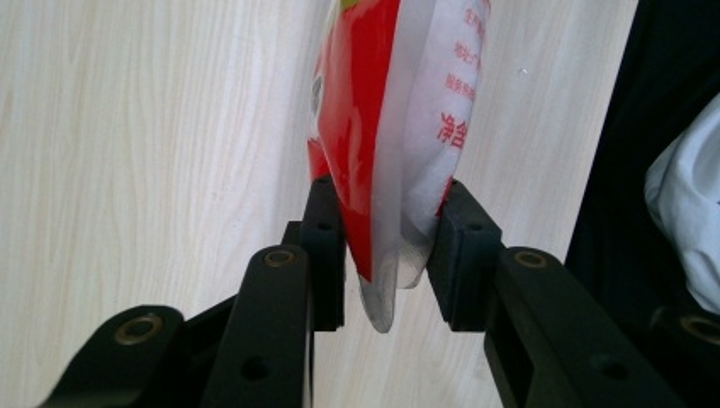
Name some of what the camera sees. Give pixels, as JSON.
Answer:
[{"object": "red-and-white film", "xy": [399, 128]}]

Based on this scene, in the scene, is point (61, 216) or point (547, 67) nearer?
point (547, 67)

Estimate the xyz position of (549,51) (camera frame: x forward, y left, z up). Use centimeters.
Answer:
(26.4, -13.6, 11.0)

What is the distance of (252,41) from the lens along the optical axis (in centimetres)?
29.2

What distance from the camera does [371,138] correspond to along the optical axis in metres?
0.077

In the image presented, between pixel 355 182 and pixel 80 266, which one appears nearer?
pixel 355 182

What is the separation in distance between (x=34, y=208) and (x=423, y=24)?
1.315 feet

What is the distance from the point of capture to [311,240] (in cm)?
8.4

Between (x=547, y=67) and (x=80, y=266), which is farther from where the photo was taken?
(x=80, y=266)

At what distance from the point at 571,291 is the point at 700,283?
0.326 m

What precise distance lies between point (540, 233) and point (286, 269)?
25.0 cm

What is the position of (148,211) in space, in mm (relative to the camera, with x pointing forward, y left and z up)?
(314, 181, -6)

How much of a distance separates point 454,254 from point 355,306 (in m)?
0.227

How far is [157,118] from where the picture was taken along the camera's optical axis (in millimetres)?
307

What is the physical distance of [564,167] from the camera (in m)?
0.268

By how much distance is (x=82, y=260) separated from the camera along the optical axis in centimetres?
32.6

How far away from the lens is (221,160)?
302mm

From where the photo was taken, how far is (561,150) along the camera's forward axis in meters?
0.268
